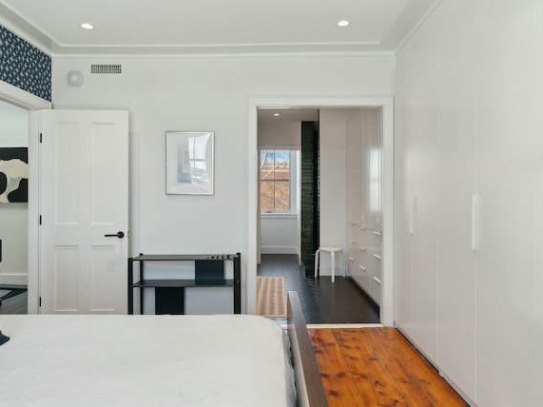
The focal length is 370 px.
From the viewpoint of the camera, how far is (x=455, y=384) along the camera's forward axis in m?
2.34

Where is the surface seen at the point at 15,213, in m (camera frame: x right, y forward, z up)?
(-3.76, 5.49, -0.15)

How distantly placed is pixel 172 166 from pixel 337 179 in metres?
3.02

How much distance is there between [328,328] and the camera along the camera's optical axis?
3521mm

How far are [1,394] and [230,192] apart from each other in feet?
8.48

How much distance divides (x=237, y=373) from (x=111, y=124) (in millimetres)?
2843

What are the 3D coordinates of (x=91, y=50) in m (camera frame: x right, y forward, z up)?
(-1.69, 3.51, 1.44)

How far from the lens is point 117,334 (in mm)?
1674

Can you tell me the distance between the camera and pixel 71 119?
3394mm

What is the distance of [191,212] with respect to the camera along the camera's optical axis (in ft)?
11.8

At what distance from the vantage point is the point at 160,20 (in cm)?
291

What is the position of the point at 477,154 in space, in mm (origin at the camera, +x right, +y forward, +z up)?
(1148, 2047, 273)

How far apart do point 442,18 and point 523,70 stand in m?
1.05

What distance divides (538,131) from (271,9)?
1.98 meters

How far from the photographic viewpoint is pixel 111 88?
361 cm

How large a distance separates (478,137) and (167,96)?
8.98ft

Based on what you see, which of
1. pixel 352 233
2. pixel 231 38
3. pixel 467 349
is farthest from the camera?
pixel 352 233

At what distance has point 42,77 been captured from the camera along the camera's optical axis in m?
3.47

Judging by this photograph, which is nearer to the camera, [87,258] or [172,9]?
[172,9]

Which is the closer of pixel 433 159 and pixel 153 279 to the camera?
pixel 433 159

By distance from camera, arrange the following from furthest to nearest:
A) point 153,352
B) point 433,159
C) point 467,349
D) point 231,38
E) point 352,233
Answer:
point 352,233 > point 231,38 > point 433,159 > point 467,349 > point 153,352

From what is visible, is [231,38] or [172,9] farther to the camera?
[231,38]

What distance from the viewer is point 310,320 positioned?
3.72 m
